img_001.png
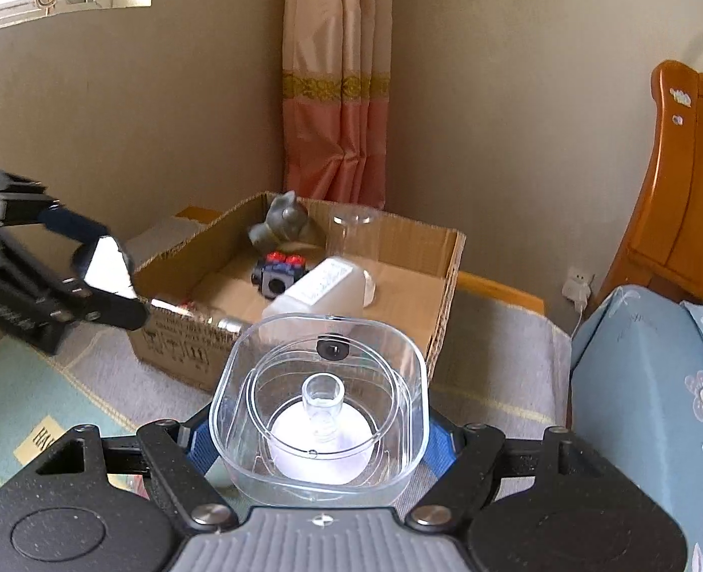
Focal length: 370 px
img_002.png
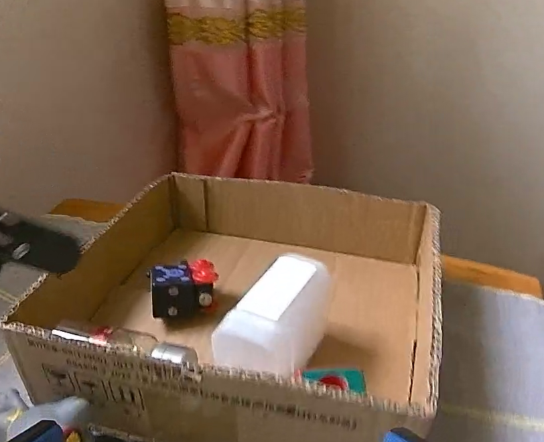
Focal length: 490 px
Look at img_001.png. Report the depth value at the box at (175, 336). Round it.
The image puts the box at (175, 336) at a depth of 25 centimetres.
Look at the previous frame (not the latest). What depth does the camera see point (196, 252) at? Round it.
The z-distance from the camera to point (196, 252) is 35 centimetres.
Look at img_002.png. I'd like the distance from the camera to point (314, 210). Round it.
The z-distance from the camera to point (314, 210) is 45 centimetres.
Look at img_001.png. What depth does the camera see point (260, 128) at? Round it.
The z-distance from the camera to point (260, 128) is 78 centimetres.
